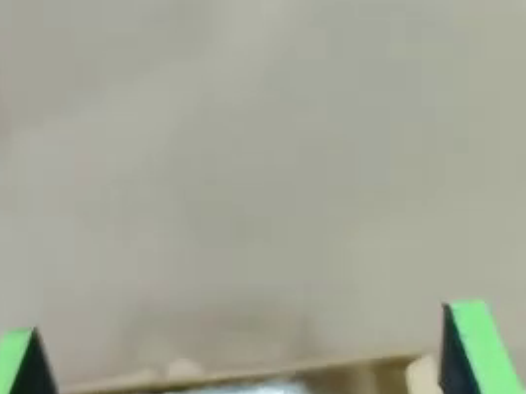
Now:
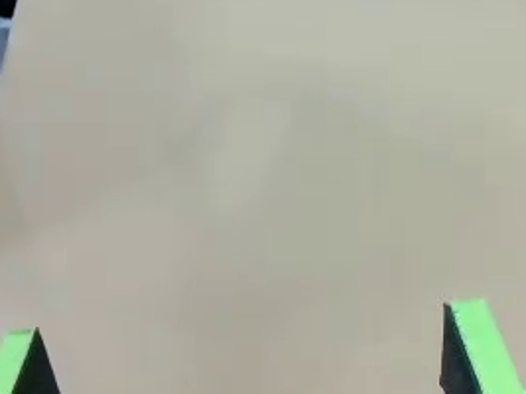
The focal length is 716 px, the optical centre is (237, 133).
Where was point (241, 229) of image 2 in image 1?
[249, 87]
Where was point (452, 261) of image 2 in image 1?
[490, 130]
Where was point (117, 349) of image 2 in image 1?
[107, 225]
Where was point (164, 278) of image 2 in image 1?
[161, 143]
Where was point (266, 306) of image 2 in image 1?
[278, 176]
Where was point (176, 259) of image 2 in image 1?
[175, 121]
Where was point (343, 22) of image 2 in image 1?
out of view
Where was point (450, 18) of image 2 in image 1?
out of view
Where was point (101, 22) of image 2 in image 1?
out of view
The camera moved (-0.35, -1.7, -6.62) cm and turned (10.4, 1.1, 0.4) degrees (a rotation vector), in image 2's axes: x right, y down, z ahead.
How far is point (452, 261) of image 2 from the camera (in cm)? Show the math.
Match in image 1: (490, 130)
Lens distortion: too large to triangulate
Depth ~ 49.3 cm
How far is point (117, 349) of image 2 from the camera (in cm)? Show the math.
Match in image 1: (107, 225)
Lens distortion: too large to triangulate
Depth ~ 48.3 cm
